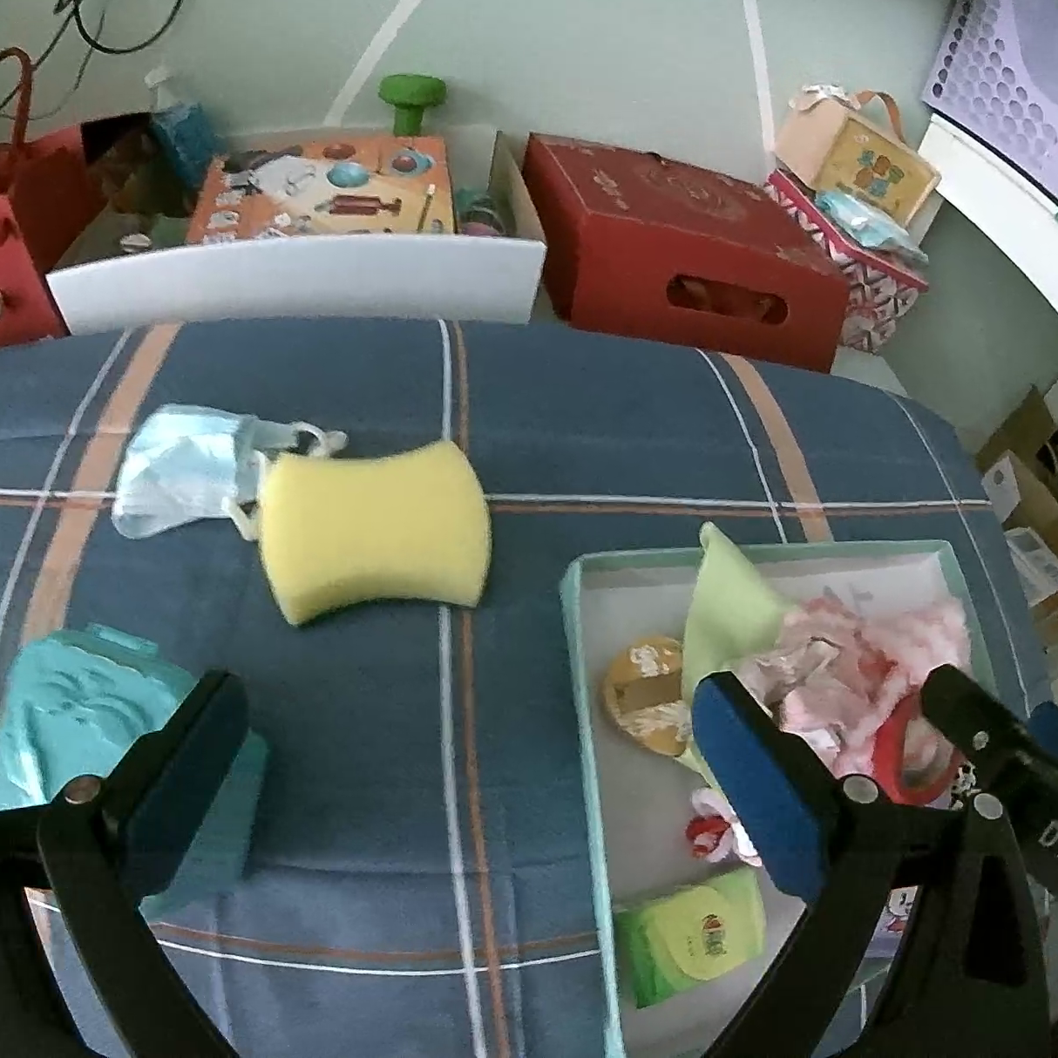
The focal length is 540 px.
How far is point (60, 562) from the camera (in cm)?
22.1
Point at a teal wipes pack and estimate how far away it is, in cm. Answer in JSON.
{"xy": [84, 694], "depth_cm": 12.0}
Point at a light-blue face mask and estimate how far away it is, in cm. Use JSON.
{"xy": [195, 462], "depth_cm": 22.6}
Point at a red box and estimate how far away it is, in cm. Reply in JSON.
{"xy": [660, 249], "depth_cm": 40.1}
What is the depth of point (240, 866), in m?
0.16
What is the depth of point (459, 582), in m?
0.22
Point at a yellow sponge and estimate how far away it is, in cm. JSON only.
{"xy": [349, 532], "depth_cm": 21.5}
